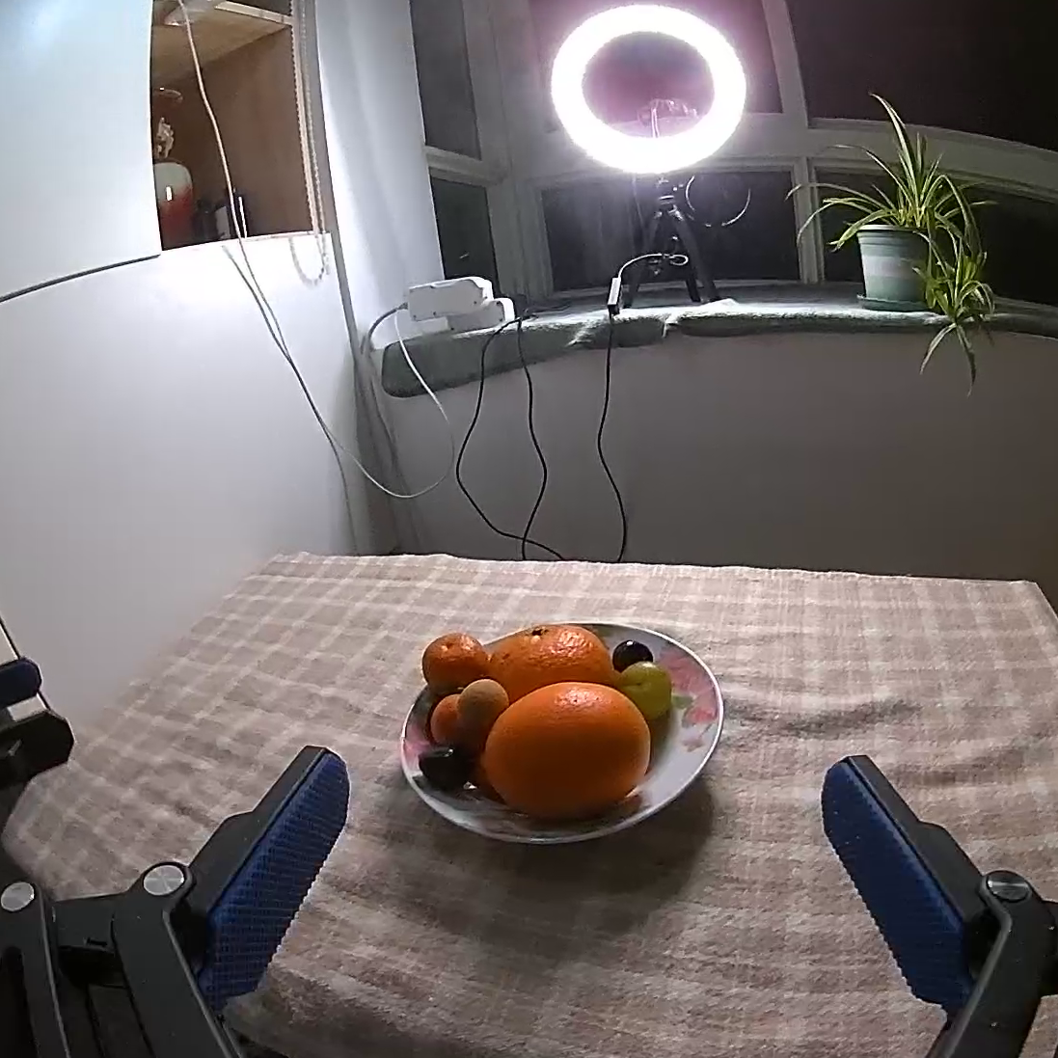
### If the big orange located at 568,748 were nudged slightly to the right from the camera's view, would the big orange located at 568,748 and the potted plant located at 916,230 end up further apart or closer together?
Closer together.

### Were the photo reflected across its horizontal midline, where would the potted plant end up, left or right?
Right.

### To get the big orange located at 568,748 sharp after focusing on the potted plant, would the focus have to move farther out?
No.

